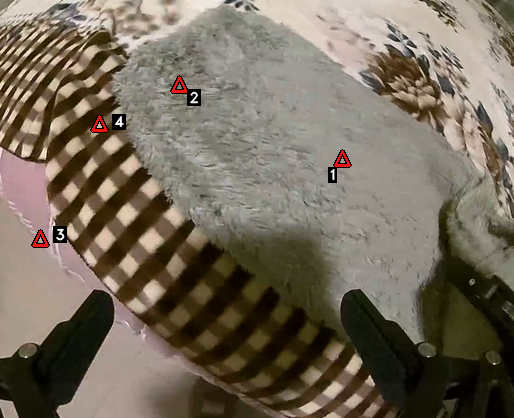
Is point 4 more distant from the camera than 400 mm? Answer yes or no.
no
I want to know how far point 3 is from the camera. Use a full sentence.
Measured from the camera, point 3 is 234 mm away.
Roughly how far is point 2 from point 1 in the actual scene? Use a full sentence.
Point 1 lies at a distance from point 2 of about 149 mm.
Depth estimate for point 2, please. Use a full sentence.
The depth of point 2 is 199 mm.
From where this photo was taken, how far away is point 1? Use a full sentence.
The range from the camera to point 1 is 225 mm.
